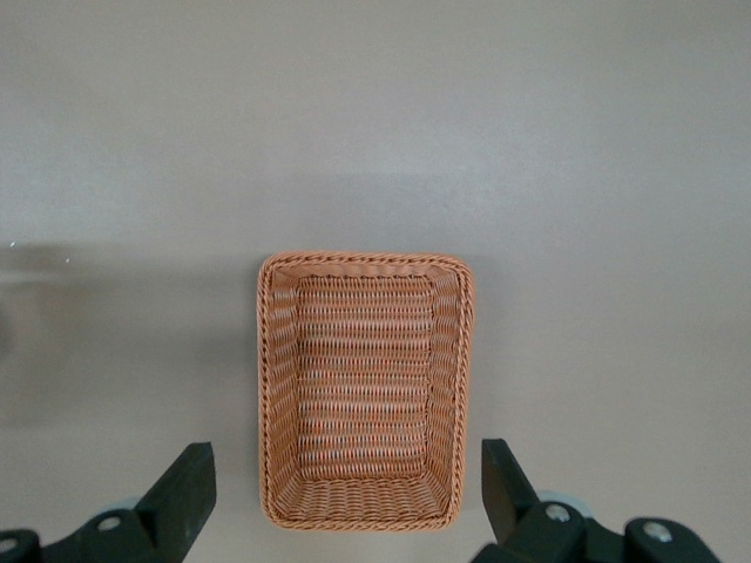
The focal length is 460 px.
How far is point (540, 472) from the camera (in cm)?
60.4
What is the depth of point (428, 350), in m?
0.578
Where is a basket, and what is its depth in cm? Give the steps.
Pixel: (366, 333)
Edges: (365, 253), (365, 529)
Size in the image = 529 - 253 = 276 px
Real size ≈ 32.7 cm
Depth = focal length * real size / size in the image = 460 * 32.7 / 276 = 54.5 cm
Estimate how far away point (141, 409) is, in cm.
58.9
